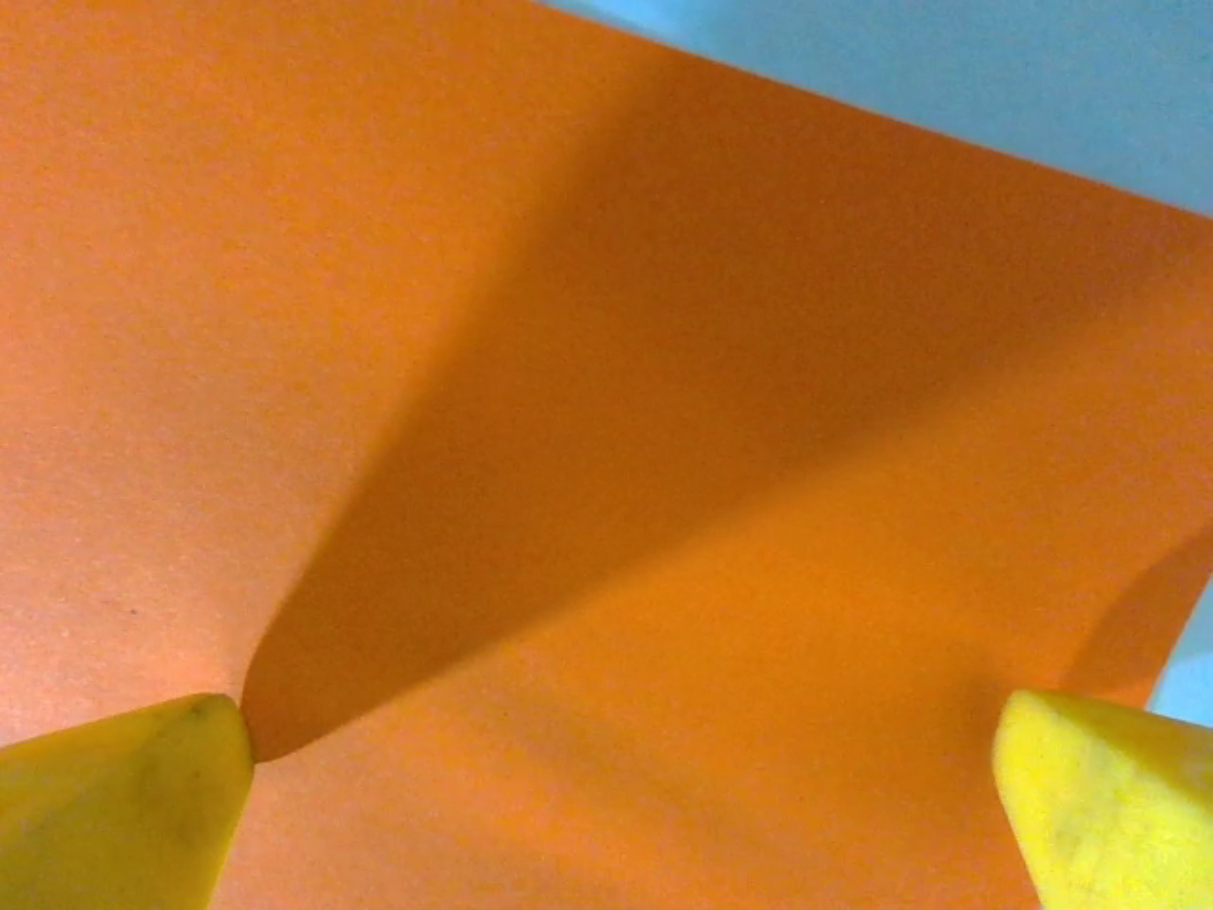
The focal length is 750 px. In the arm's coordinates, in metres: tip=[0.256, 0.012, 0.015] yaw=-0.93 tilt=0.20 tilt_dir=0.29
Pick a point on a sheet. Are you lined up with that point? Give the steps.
Sheet: pixel (569, 380)
Where the gripper would land: (619, 727)
Error right in the picture ≈ -0.004 m
Error up in the picture ≈ 0.044 m
Picture right, in the arm's axes = (cos(yaw), sin(yaw)) = (cos(-0.93), sin(-0.93)) = (0.598, -0.802)
Picture up, in the arm's axes = (-sin(yaw), cos(yaw)) = (0.802, 0.598)
Move = error right * picture right + error up * picture up = -0.004 * (0.598, -0.802) + 0.044 * (0.802, 0.598) = (0.033, 0.030) m
Goal = tip + move = (0.256, 0.012) + (0.033, 0.030) = (0.289, 0.042) m
Length of the move = sqrt(0.033^2 + 0.030^2) = 0.045 m
Lined up (within 0.02 m)? 0.045 >= 0.02, so no
